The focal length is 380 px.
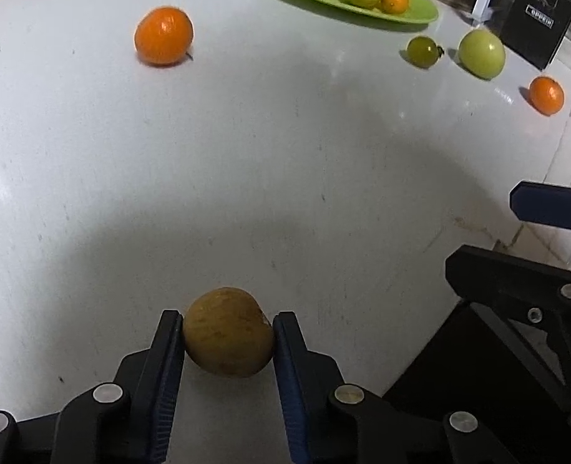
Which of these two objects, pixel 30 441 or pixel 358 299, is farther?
pixel 358 299

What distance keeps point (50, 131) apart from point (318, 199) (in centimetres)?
15.4

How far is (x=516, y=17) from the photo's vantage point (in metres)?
0.400

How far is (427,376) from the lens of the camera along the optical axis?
148mm

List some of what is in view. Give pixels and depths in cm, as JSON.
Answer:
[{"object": "round brownish-yellow fruit", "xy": [228, 332], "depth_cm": 10.2}]

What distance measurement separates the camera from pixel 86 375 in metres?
0.118

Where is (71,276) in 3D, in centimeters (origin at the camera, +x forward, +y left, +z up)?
(13.9, 8.7, -1.9)

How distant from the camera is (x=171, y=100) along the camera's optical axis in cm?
21.4

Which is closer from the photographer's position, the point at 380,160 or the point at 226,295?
the point at 226,295

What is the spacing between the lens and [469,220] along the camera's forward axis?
0.202m

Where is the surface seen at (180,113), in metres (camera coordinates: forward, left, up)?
(0.208, 0.059, 0.068)

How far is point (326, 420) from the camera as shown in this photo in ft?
0.243

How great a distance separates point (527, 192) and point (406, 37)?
0.865ft

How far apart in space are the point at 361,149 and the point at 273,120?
0.054 meters

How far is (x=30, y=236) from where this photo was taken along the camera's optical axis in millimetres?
144

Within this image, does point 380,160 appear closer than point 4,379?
No

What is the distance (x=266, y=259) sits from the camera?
0.162 metres

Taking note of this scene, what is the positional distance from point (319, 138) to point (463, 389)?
6.04 inches
